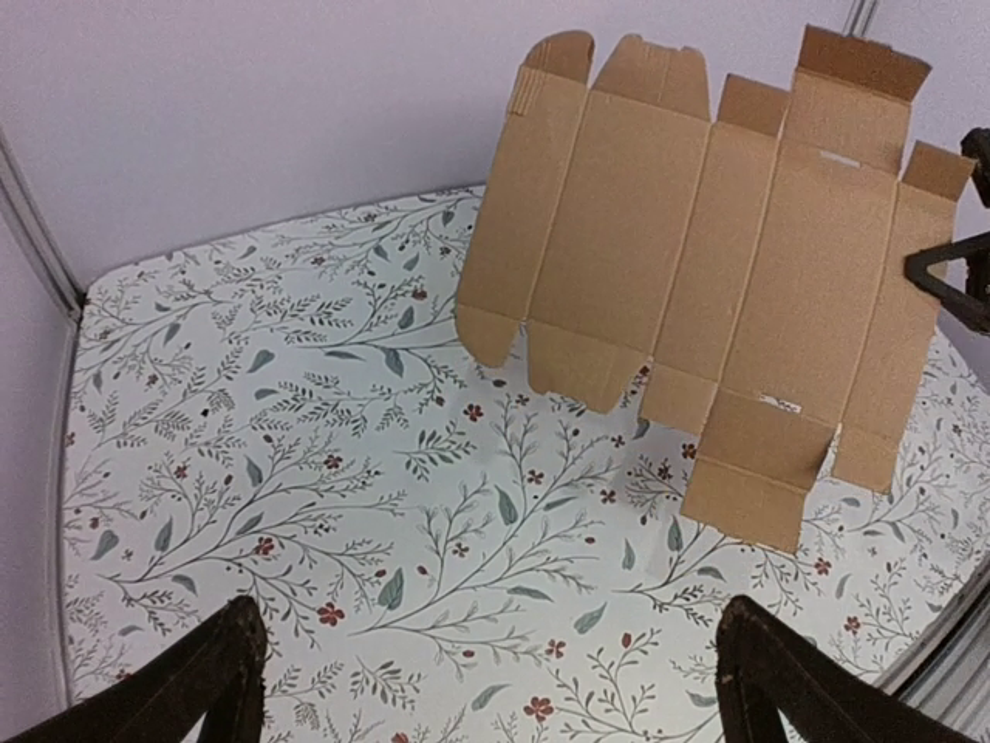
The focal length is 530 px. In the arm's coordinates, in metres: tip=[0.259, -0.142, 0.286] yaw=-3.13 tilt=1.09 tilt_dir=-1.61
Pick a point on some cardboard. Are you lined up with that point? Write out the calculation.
Cardboard: pixel (730, 248)
Going straight down, the gripper lands at: (452, 688)
Error right in the picture: about 0.163 m
Error up in the picture: about 0.236 m
Picture right, in the arm's axes = (cos(yaw), sin(yaw)) = (cos(-3.13), sin(-3.13)) = (-1.000, -0.012)
Picture up, in the arm's axes = (-sin(yaw), cos(yaw)) = (0.012, -1.000)
Move = error right * picture right + error up * picture up = 0.163 * (-1.000, -0.012) + 0.236 * (0.012, -1.000) = (-0.160, -0.238) m
New position = tip + move = (0.259, -0.142) + (-0.160, -0.238) = (0.099, -0.380) m
Distance to move = sqrt((-0.160)^2 + (-0.238)^2) = 0.287 m
Lined up (within 0.02 m)? 0.287 >= 0.02, so no
